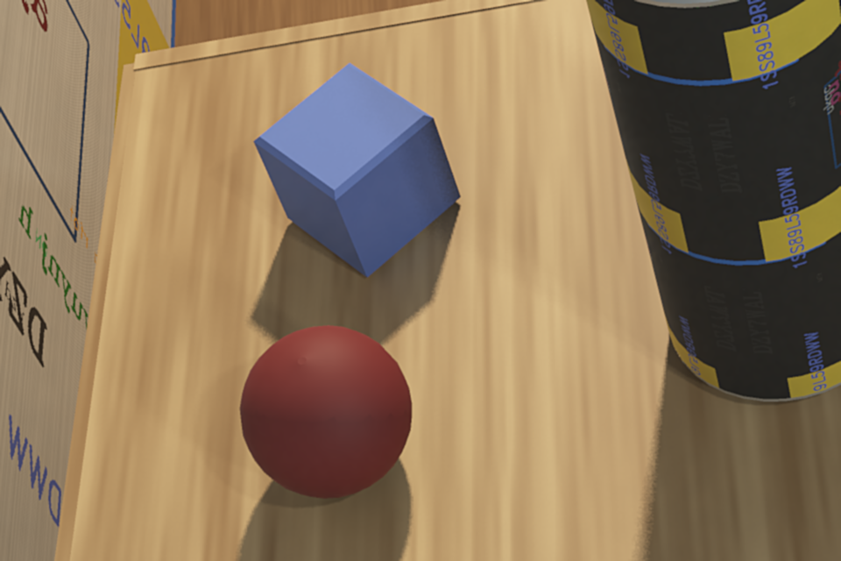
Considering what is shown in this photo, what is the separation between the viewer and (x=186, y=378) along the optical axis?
20.81 inches

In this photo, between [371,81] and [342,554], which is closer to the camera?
[342,554]

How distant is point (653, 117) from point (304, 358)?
0.10 metres

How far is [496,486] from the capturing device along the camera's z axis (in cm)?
48.5

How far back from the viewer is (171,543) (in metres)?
0.50

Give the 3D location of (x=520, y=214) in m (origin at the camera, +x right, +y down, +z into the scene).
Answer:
(0.026, -0.017, 0.536)

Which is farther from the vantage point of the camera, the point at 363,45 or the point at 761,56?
the point at 363,45

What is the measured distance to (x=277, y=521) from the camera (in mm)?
494

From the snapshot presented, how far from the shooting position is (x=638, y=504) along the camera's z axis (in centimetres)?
47.3

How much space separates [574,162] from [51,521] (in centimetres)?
37.5

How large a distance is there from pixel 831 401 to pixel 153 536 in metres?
0.16

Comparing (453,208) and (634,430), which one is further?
(453,208)

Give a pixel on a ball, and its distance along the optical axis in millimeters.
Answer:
(326, 412), 465 millimeters

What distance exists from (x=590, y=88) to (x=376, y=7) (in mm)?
630

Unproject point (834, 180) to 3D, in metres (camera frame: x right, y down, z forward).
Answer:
(0.084, -0.020, 0.426)

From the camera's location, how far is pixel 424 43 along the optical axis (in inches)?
23.00

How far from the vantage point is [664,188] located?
0.43 meters

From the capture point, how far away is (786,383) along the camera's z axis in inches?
18.53
